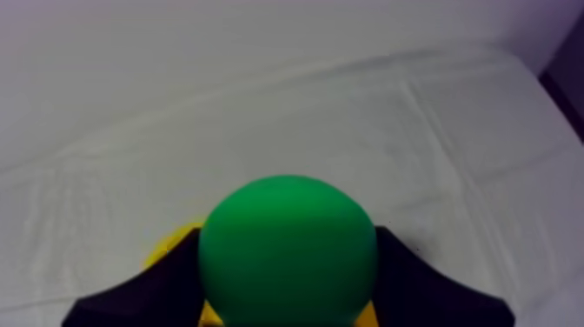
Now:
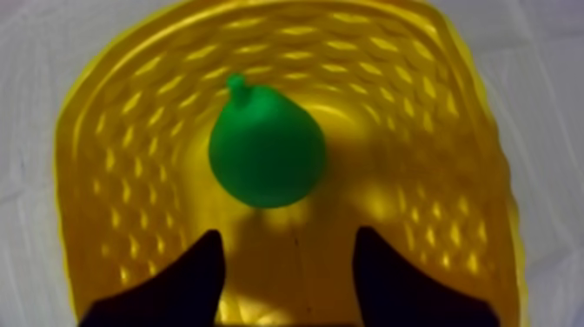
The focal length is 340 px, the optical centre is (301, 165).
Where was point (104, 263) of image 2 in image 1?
out of view
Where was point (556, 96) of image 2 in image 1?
[476, 234]
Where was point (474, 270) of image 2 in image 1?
out of view
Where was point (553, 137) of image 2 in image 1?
[470, 266]
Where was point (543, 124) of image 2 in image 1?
[462, 258]
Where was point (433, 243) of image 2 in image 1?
out of view
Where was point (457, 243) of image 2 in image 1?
out of view
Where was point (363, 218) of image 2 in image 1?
out of view
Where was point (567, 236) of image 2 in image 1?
out of view
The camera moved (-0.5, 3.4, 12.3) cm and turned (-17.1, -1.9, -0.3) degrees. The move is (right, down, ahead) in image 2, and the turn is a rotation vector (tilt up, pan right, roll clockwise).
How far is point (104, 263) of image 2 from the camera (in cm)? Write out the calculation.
In image 1: out of view, so can't triangulate
Depth: about 12.8 cm
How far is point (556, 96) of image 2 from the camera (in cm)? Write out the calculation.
In image 1: (476, 234)
Lens distortion: too large to triangulate
Depth: about 22.3 cm
